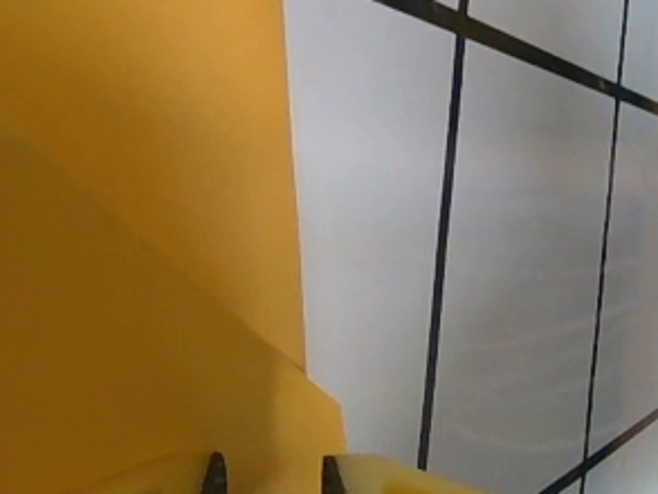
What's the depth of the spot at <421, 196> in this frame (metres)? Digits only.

0.149

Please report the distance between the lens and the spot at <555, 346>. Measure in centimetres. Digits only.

21.7

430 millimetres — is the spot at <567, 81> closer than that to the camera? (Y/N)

Y

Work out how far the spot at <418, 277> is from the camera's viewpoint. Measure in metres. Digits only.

0.151

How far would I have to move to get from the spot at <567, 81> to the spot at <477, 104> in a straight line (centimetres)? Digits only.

4.9

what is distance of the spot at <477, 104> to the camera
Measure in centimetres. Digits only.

16.4

